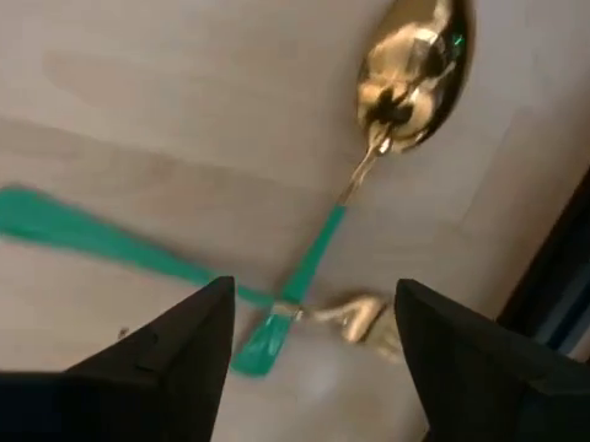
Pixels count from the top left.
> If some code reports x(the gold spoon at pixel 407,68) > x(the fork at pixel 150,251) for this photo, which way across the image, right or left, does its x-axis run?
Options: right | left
right
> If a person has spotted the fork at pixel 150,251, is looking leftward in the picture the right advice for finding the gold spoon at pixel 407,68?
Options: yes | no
no
